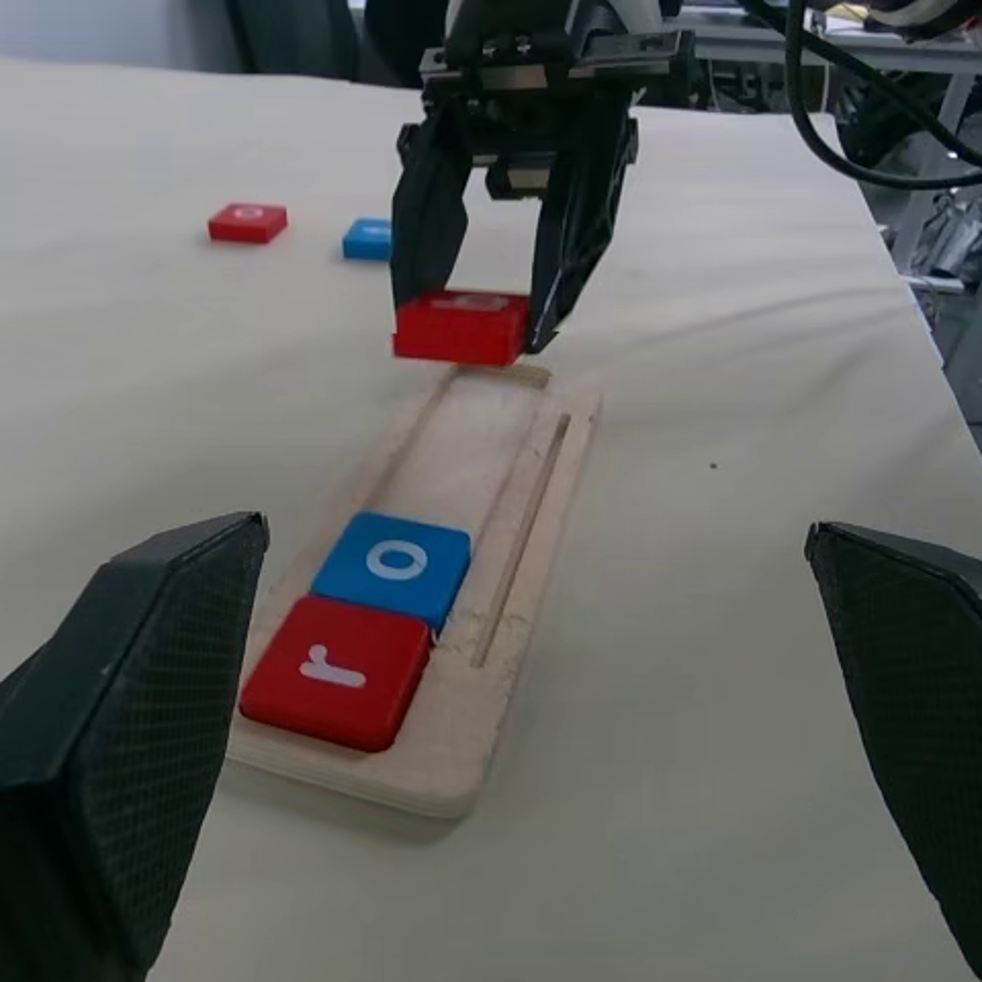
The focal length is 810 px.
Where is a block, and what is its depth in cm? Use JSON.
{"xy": [334, 680], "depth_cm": 17.4}
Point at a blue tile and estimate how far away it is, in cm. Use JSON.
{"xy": [367, 240], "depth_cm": 38.5}
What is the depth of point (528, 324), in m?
0.215
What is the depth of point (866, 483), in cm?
26.8
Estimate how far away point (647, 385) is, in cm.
31.1
